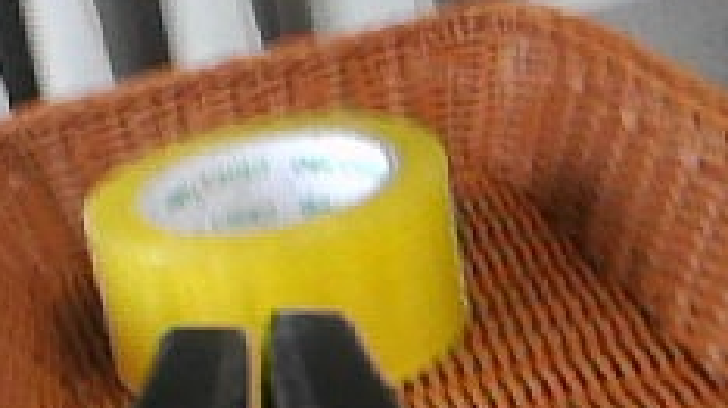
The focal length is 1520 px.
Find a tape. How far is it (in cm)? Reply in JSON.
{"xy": [172, 228], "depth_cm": 43.4}
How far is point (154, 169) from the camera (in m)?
0.485
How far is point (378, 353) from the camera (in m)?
0.423
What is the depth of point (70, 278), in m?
0.547
